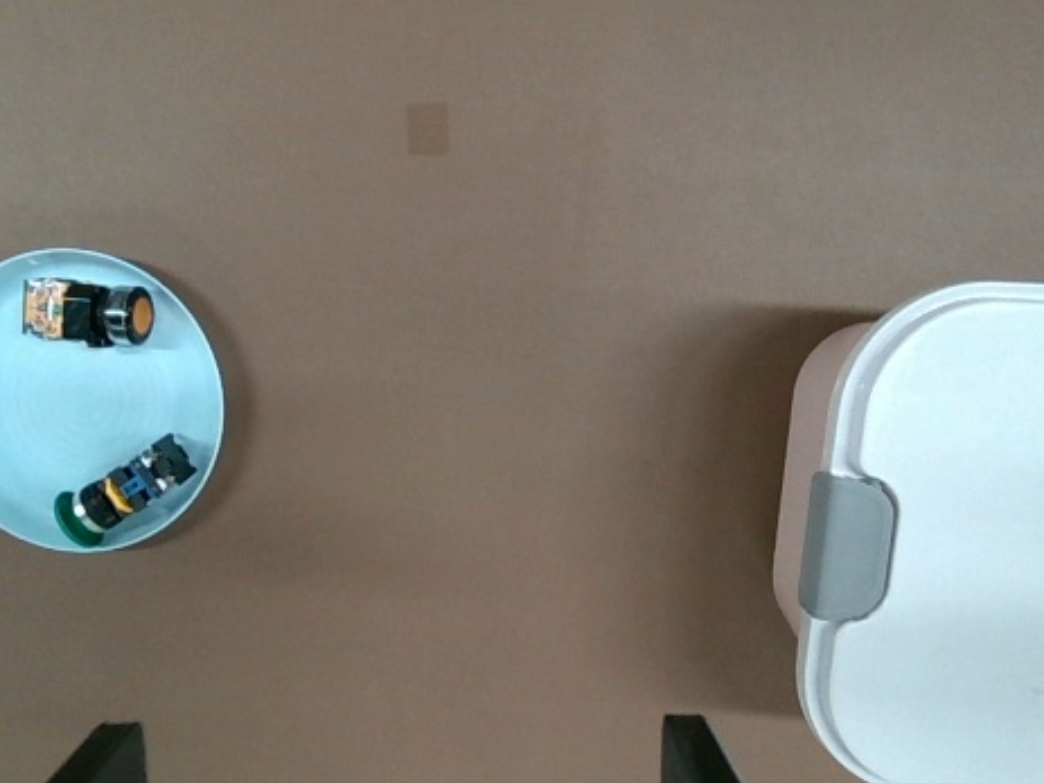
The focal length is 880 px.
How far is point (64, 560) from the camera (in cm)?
55.7
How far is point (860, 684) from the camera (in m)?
0.386
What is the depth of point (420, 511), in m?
0.544
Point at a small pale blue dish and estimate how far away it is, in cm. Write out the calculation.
Location: (34, 418)
Edges: (73, 249), (73, 551)
Apparent span = 551 − 249 = 302 px
Actual span ≈ 18.3 cm
Distance from the camera = focal length × actual span / apparent span = 880 × 18.3 / 302 = 53.3 cm
